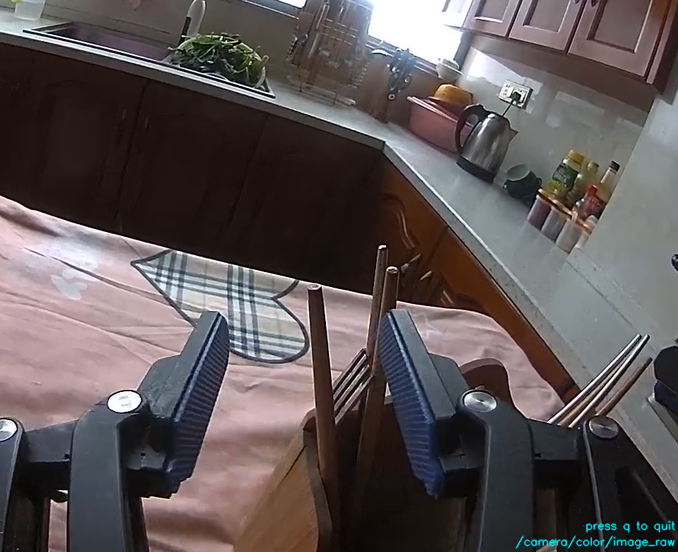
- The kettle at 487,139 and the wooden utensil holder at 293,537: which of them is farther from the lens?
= kettle
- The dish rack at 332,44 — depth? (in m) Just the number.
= 1.395
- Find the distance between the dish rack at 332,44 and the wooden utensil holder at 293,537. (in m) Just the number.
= 1.549
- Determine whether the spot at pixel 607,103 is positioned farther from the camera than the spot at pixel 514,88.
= no
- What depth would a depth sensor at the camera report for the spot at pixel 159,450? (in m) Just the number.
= 0.077
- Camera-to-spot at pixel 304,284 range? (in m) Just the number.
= 0.528
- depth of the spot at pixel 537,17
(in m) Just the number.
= 1.054
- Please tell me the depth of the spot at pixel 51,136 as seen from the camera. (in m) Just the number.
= 1.000
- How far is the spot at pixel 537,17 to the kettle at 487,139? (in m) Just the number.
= 0.449
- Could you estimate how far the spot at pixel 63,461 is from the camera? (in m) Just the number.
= 0.066
